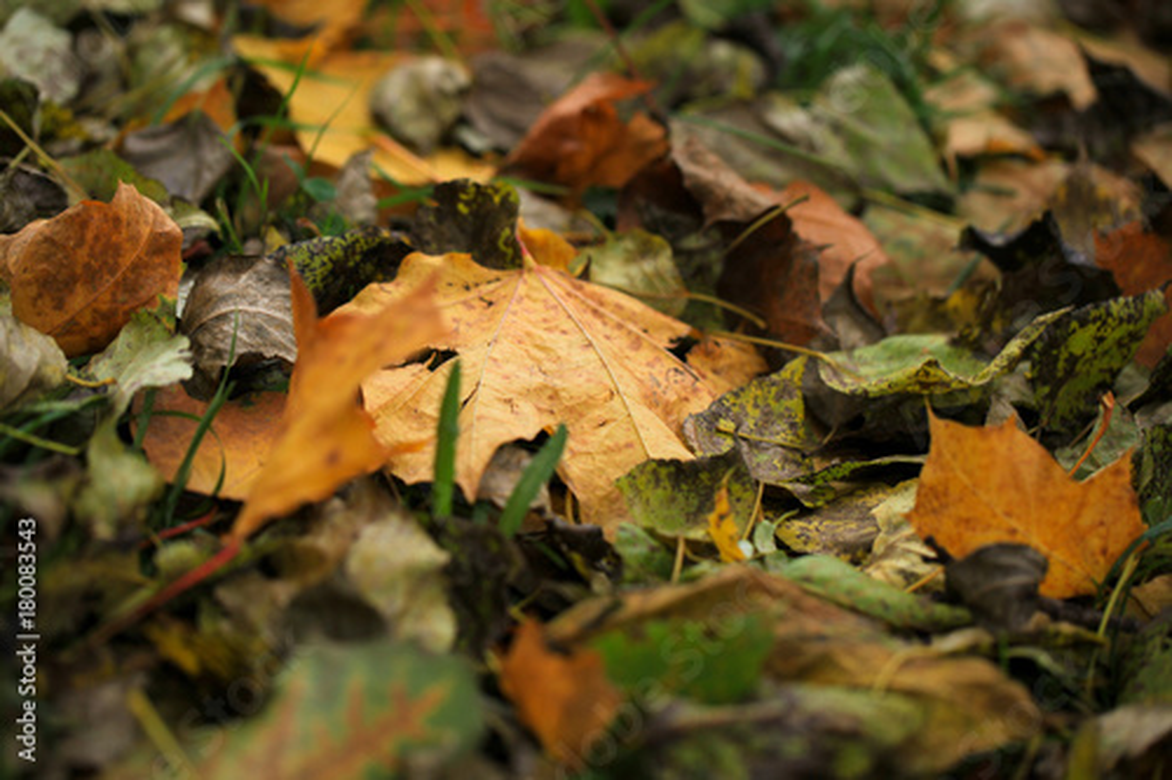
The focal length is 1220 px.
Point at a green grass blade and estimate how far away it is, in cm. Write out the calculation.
Location: (446, 448)
Endpoints: (439, 516), (458, 361)
Size in pixels = sqrt((458 - 439)^2 + (516 - 361)^2) = 156 px
Real size ≈ 4.3 cm
Depth = focal length * real size / size in pixels = 1220 * 4.3 / 156 = 33.6 cm
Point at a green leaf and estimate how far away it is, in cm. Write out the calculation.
Location: (924, 364)
Endpoints: (823, 380), (1065, 312)
Size in pixels = sqrt((1065 - 823)^2 + (380 - 312)^2) = 251 px
Real size ≈ 8.7 cm
Depth = focal length * real size / size in pixels = 1220 * 8.7 / 251 = 42.3 cm
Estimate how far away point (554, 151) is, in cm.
52.8
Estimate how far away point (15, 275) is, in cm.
36.4
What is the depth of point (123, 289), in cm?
37.5
